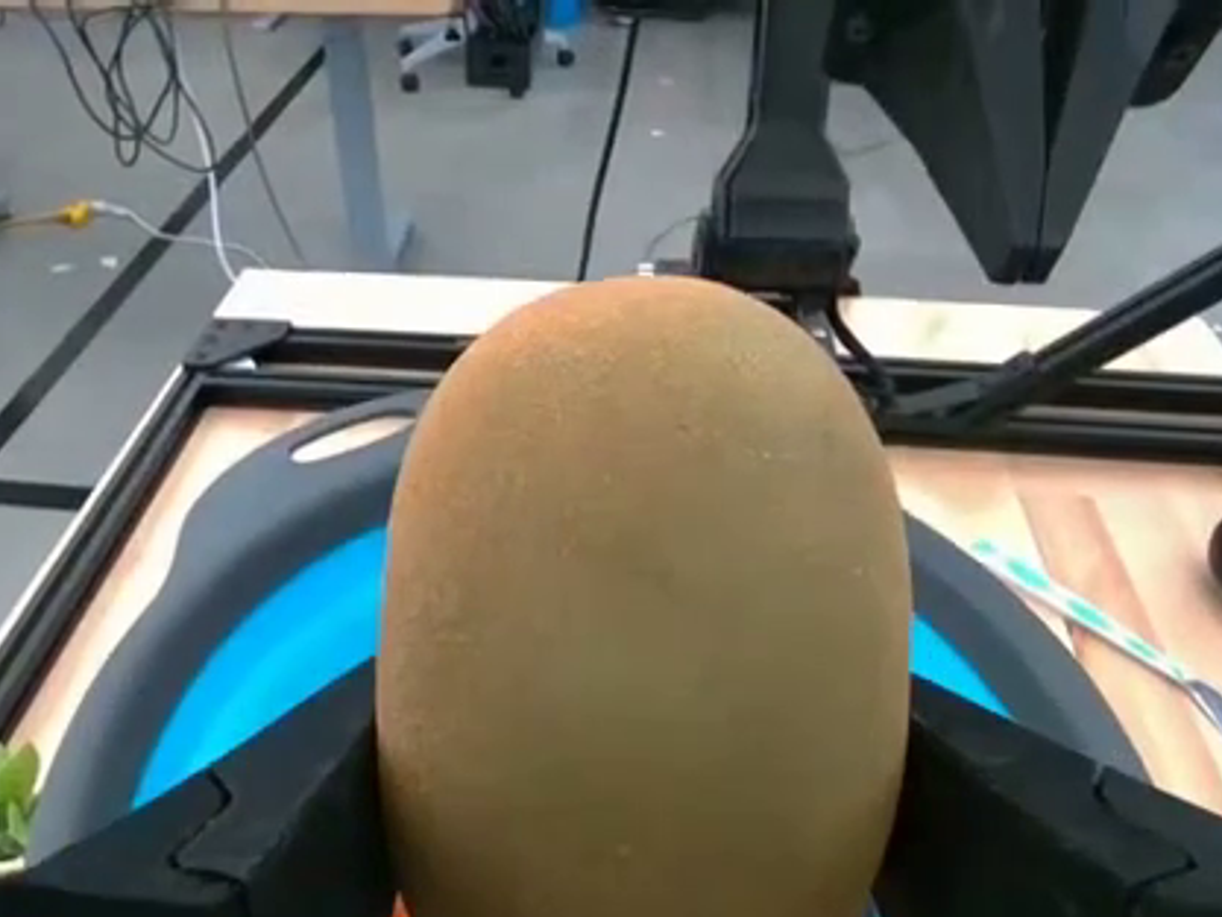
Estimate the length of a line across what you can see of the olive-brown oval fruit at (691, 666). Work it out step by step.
True size ≈ 4.2 cm
Edges: (379, 659), (906, 672)
Size in the image = √((906 − 379)² + (672 − 659)²) = 527 px
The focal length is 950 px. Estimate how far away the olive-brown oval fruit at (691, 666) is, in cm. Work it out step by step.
Depth = focal length × true size ÷ size in the image = 950 × 4.2 ÷ 527 = 7.6 cm
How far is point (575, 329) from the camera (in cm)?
7.4
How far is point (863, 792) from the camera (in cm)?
7.4
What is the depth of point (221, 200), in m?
2.73
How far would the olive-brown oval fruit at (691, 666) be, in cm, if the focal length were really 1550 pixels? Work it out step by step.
Depth = focal length × true size ÷ size in the image = 1550 × 4.2 ÷ 527 = 12.4 cm
